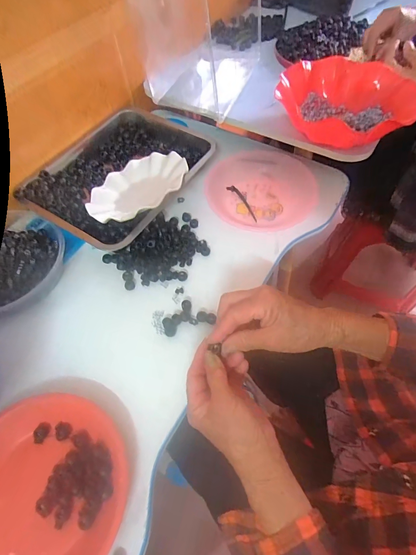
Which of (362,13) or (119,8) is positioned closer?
(119,8)

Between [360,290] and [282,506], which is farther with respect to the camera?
[360,290]

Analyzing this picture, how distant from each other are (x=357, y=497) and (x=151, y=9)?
0.79 metres

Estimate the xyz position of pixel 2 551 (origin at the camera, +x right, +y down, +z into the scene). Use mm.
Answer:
(-213, 283, 314)

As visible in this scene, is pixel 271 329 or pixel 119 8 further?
pixel 119 8

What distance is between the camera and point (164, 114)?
0.68 metres

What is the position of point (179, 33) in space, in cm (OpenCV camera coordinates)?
(-5.7, -49.2, 61.1)

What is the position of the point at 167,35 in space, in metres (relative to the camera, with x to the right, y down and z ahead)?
(-0.080, -0.474, 0.594)

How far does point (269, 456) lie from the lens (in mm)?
299

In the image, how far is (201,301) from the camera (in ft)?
1.50

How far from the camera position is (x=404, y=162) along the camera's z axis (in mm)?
657

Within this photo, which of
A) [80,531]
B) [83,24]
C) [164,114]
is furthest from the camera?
[164,114]

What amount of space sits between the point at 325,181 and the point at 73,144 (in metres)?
0.49

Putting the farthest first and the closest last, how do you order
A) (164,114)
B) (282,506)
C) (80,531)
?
(164,114) > (80,531) > (282,506)

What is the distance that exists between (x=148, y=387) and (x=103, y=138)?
490 millimetres

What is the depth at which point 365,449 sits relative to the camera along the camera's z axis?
35.0cm

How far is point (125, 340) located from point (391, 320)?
33.9 centimetres

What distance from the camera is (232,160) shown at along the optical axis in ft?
1.96

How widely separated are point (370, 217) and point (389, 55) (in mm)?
353

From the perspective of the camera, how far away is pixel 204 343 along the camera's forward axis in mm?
358

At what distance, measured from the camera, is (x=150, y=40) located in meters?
0.58

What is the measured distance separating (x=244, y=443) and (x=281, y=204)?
0.40 meters

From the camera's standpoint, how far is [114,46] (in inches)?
22.01
